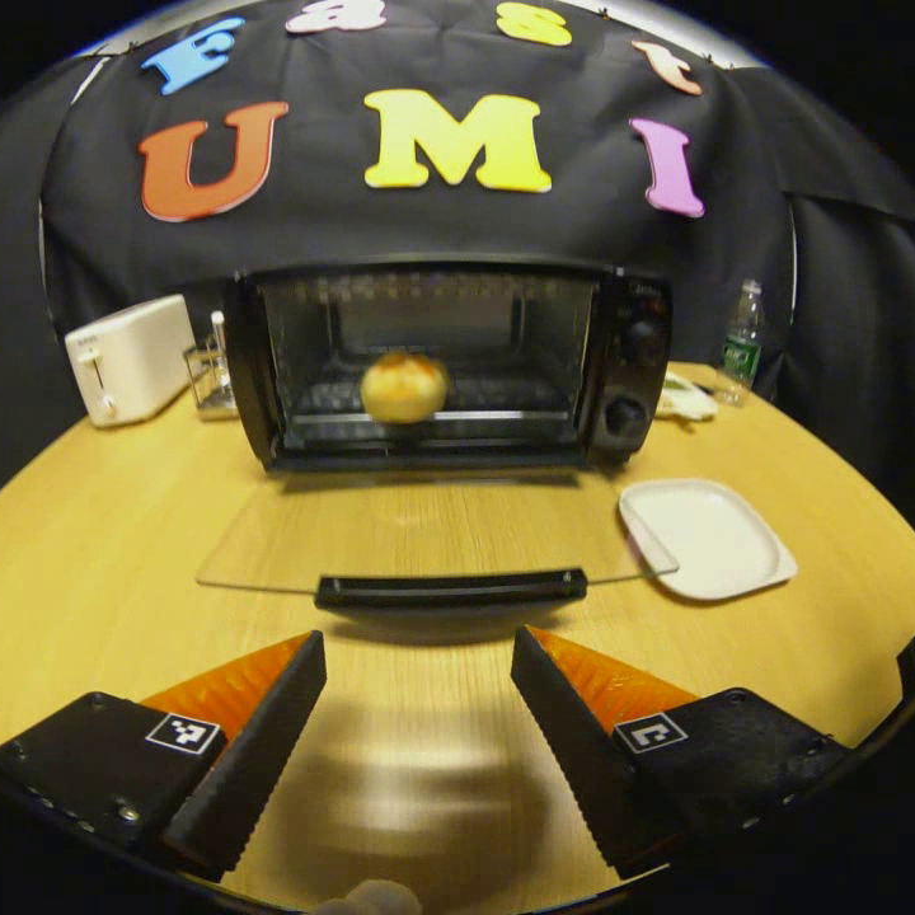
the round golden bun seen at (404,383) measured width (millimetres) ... 61
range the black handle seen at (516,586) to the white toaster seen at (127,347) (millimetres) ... 481
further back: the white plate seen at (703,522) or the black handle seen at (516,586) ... white plate
